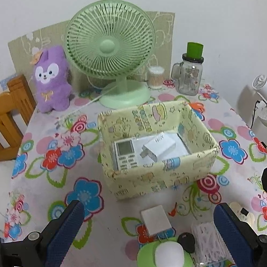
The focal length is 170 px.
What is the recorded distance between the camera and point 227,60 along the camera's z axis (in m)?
0.627

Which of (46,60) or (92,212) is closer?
(92,212)

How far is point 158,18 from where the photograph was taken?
1.573 ft

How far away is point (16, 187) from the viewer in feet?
1.064

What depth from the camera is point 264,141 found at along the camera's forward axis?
3.882 ft

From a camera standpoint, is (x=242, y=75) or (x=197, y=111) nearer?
(x=197, y=111)

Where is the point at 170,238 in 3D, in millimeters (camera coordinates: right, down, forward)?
(61, 175, 234)

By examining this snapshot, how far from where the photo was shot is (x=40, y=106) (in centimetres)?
51.2

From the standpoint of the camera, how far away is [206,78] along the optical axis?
2.257 feet

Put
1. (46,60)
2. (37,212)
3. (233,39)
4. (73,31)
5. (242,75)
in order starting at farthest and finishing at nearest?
(242,75)
(233,39)
(46,60)
(73,31)
(37,212)

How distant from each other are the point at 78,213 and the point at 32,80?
0.621m

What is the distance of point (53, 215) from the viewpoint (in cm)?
27.9

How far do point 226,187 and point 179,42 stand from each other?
53.7 cm

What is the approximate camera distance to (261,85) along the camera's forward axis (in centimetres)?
57.0

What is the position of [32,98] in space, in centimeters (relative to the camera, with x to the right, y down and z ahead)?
(-40.4, -15.0, 56.5)

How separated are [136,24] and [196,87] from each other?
1.036 feet

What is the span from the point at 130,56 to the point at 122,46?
0.108ft

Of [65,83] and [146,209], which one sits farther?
[65,83]

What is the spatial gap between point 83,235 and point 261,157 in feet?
1.559

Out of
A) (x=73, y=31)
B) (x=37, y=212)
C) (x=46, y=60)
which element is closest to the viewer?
(x=37, y=212)

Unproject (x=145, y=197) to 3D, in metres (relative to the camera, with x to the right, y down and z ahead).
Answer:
(0.021, 0.123, 0.303)

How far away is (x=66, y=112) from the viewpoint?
523 mm

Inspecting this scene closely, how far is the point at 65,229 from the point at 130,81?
576mm
